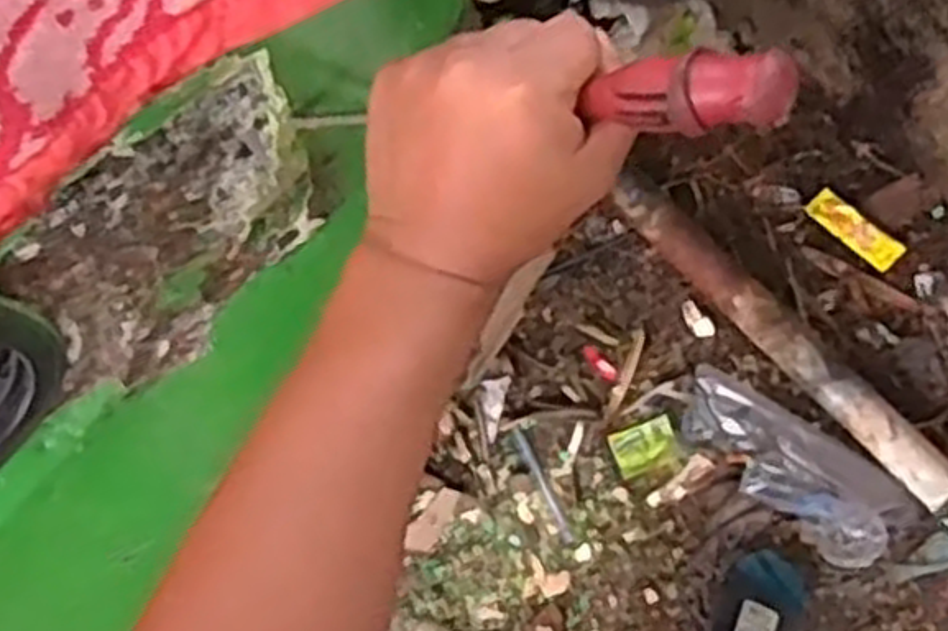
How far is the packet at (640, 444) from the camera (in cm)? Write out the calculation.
Edges: (613, 461), (676, 437)
Actual size: about 8.6 cm
Size in the image = sqrt((676 - 613)^2 + (461 - 437)^2) = 67 px
Focal length: about 1160 px
Distance = focal length * actual size / size in the image = 1160 * 8.6 / 67 = 148.9 cm
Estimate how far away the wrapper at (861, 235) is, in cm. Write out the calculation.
Edges: (814, 196), (897, 263)
Actual size: about 13.3 cm
Size in the image = sqrt((897 - 814)^2 + (263 - 196)^2) = 107 px
Distance = focal length * actual size / size in the image = 1160 * 13.3 / 107 = 144.2 cm
